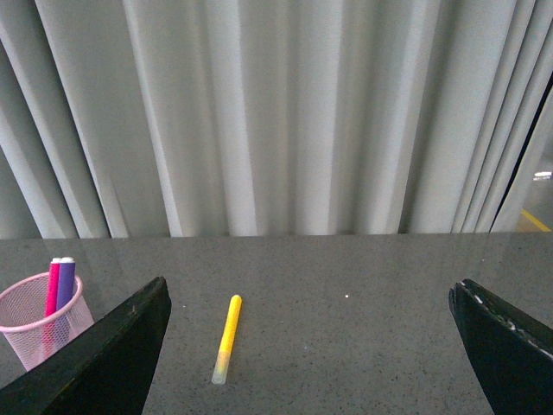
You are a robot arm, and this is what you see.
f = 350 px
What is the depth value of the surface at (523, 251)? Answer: Roughly 60.3 cm.
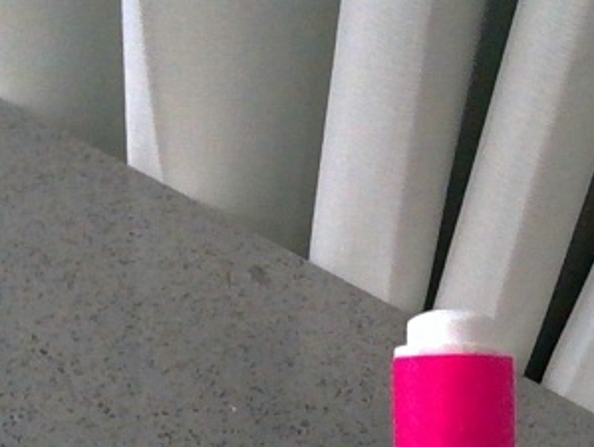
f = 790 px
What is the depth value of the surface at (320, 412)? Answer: Roughly 31.4 cm.
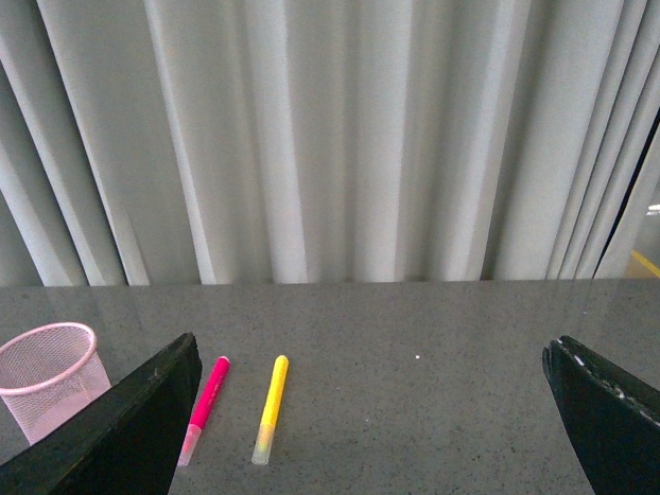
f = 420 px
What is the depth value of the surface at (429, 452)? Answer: Roughly 39.5 cm.
